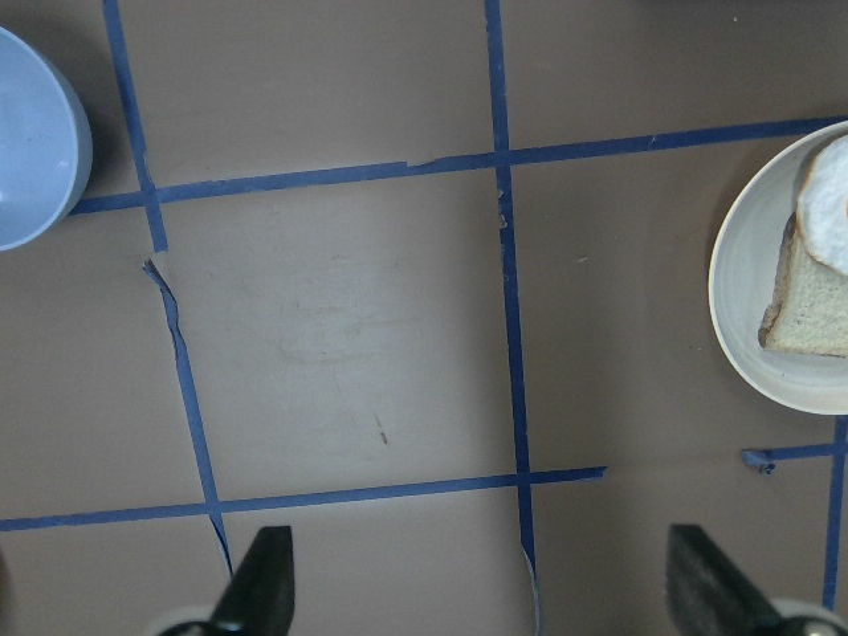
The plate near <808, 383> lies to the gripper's right.
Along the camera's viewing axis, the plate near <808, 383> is 440 millimeters out.
